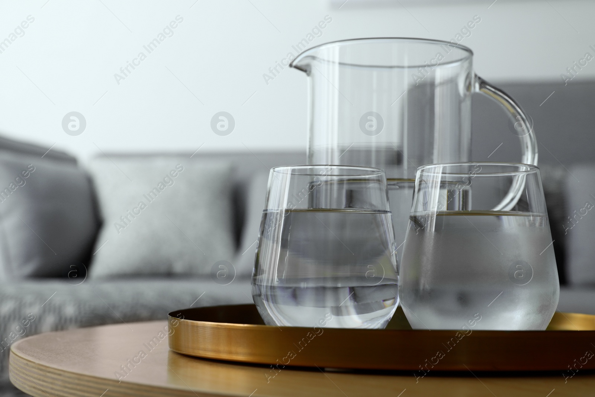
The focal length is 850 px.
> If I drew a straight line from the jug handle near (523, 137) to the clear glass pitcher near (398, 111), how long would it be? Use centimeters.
10.5
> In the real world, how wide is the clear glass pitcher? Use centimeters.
17.9
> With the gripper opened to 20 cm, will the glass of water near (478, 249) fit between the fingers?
yes
